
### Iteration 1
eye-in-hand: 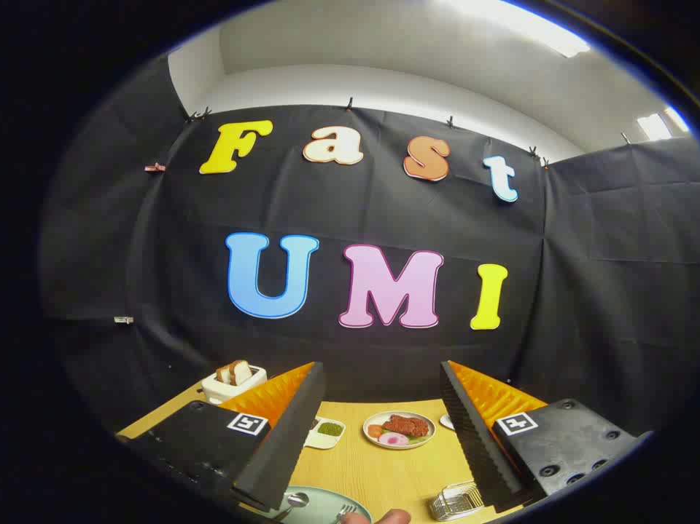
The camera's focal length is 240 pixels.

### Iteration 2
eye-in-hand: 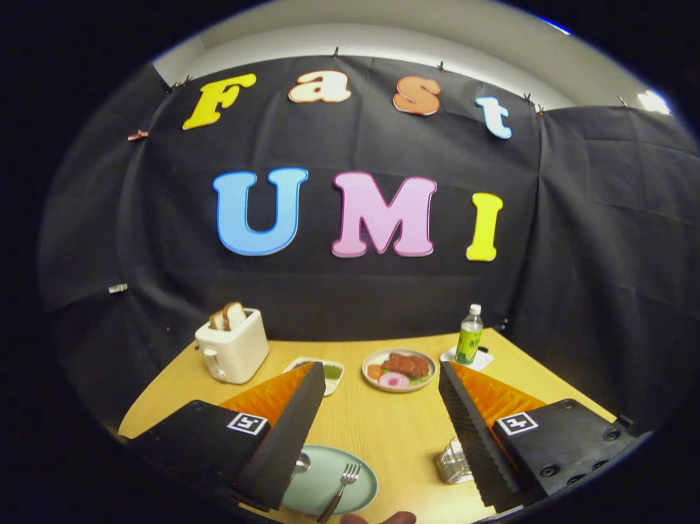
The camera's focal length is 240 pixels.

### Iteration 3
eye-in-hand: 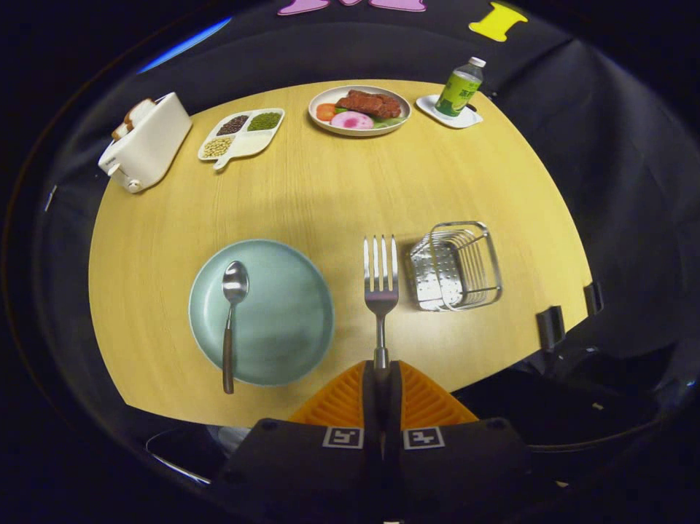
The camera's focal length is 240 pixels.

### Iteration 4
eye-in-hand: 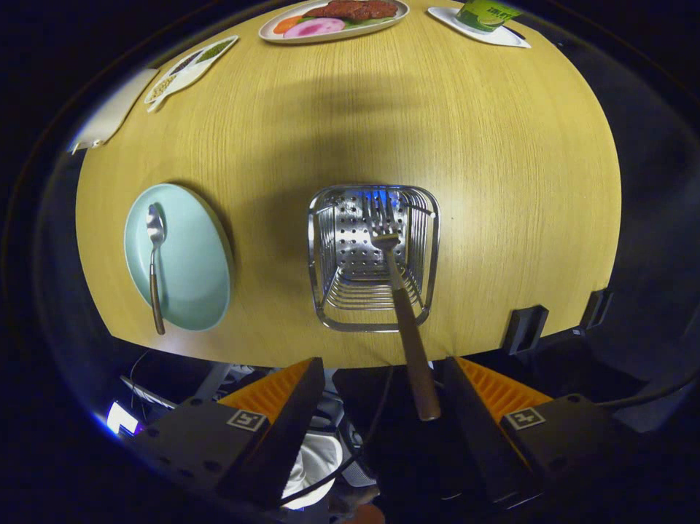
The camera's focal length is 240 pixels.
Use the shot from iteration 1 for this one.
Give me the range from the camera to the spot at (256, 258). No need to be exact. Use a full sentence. Relative to the camera, the spot at (256, 258) sits at a depth of 77 cm.
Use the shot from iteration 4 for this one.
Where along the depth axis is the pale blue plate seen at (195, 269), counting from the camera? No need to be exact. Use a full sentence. The range from the camera to the pale blue plate seen at (195, 269) is 27 cm.
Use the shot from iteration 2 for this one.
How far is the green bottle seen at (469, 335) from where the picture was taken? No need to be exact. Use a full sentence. The range from the camera to the green bottle seen at (469, 335) is 55 cm.
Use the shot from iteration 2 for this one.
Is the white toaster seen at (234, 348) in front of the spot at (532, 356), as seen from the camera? yes
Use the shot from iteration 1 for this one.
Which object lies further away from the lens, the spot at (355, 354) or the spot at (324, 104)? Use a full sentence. Between the spot at (355, 354) and the spot at (324, 104), the object deeper in the scene is the spot at (324, 104).
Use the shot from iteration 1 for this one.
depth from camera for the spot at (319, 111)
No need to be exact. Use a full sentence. From where the picture was taken, the spot at (319, 111) is about 82 cm away.
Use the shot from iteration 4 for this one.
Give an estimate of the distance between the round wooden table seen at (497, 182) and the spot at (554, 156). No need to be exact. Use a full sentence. The real-world distance between the round wooden table seen at (497, 182) and the spot at (554, 156) is approximately 10 cm.
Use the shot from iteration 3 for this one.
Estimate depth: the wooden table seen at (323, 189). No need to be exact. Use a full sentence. The range from the camera to the wooden table seen at (323, 189) is 36 cm.
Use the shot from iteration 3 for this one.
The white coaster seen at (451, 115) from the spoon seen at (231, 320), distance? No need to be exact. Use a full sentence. The actual distance between the white coaster seen at (451, 115) and the spoon seen at (231, 320) is close to 60 cm.
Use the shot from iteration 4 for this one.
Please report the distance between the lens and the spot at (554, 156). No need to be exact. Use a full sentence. Along the camera's viewing axis, the spot at (554, 156) is 18 cm out.
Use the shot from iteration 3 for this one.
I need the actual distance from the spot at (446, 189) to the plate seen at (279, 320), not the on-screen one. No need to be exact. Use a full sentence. The distance from the spot at (446, 189) to the plate seen at (279, 320) is 35 cm.
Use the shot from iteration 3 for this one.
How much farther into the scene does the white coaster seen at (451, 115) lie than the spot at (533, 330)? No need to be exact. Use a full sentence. The camera's distance to the white coaster seen at (451, 115) is greater than its distance to the spot at (533, 330) by 8 cm.
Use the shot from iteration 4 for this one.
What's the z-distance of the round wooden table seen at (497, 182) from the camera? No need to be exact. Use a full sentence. The round wooden table seen at (497, 182) is at a depth of 21 cm.
